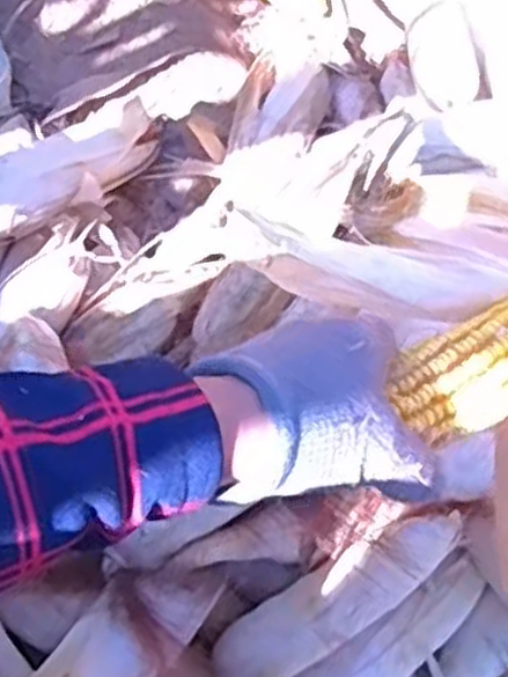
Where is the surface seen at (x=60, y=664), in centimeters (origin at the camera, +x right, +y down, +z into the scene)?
(-12.2, 20.2, 58.0)

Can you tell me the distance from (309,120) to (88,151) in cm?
19.0

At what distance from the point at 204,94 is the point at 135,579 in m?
0.42

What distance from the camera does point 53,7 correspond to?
804mm

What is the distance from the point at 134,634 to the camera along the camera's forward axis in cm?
61.3

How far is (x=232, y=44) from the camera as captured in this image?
82.2 cm

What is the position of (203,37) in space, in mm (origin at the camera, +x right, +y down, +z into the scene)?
(-48, -283, 813)

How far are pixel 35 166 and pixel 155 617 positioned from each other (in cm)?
34.3

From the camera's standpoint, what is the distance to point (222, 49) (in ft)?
2.68

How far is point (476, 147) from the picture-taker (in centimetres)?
72.9

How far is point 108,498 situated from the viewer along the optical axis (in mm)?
297

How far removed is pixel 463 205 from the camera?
565mm

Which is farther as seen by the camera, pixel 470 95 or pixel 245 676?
pixel 470 95

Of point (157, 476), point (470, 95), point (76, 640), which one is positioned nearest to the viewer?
point (157, 476)

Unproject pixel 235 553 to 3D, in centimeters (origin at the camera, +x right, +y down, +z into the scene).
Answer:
(-1.4, 14.7, 63.7)

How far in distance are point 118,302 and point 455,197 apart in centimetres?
25.6

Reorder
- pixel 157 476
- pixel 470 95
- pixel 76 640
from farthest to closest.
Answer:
pixel 470 95 → pixel 76 640 → pixel 157 476

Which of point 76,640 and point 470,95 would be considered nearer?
point 76,640

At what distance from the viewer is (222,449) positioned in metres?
0.31

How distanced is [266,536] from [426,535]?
11.3 cm

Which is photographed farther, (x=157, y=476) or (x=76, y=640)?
(x=76, y=640)

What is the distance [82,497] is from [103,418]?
2.6cm

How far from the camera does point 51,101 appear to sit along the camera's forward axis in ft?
2.56
